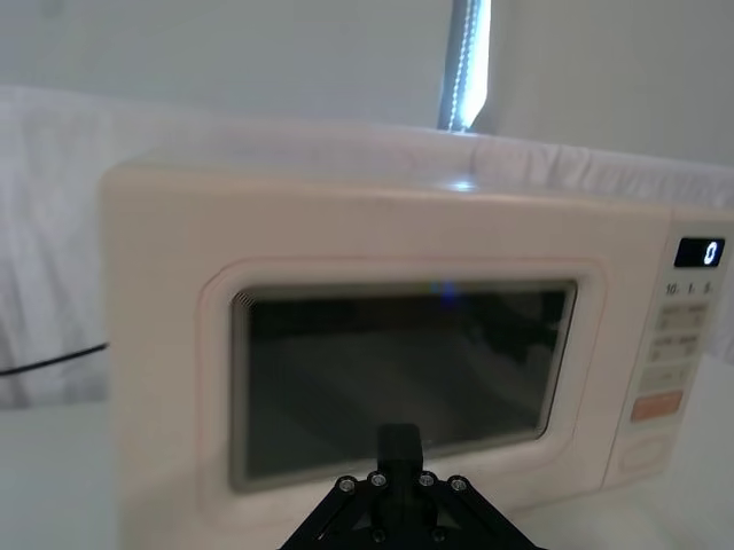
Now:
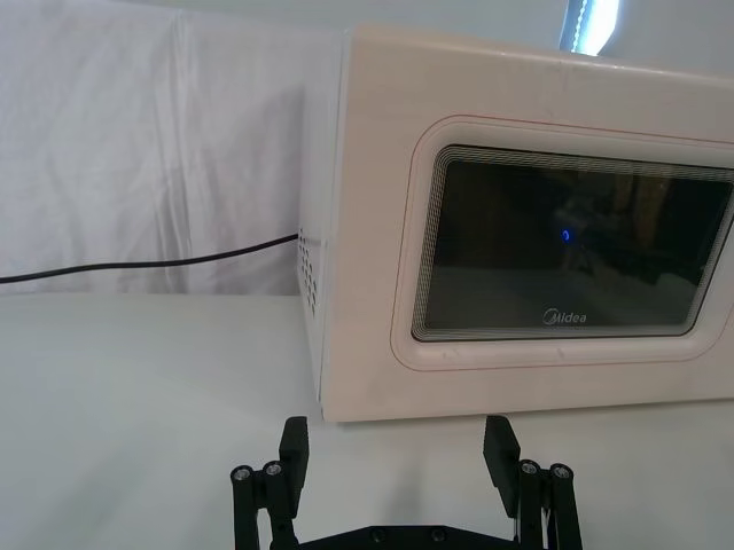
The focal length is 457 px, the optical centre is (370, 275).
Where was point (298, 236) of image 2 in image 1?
hidden
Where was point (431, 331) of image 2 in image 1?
[256, 478]
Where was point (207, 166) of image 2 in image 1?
[43, 257]
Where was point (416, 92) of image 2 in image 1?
[193, 238]
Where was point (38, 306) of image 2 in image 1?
out of view
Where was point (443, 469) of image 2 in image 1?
out of view
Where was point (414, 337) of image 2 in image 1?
[234, 488]
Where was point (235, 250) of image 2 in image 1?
[86, 346]
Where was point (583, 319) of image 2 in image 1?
[431, 438]
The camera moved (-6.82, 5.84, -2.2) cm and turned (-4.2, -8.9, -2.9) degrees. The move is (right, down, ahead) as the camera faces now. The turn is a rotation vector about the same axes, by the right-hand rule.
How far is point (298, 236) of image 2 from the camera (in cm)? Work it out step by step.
Match in image 1: hidden, so can't triangulate
Depth ≈ 56.7 cm
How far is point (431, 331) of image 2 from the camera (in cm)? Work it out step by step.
Match in image 1: (256, 478)
Lens distortion: small
With the camera's turn undone = (256, 478) rotated by (4.2, 8.9, 2.9) degrees = (323, 430)
Shift in x = 323 - 431 = -108 px
Pixels from centre = 323 - 370 = -47 px
Depth = (focal length × move right - pixels from centre × move ahead) / shift = (457 × (-6.82) - (-47) × (-2.2)) / (-108) = (-3116.74 - 103.4) / (-108) = -3220.14 / (-108) = 29.8 cm
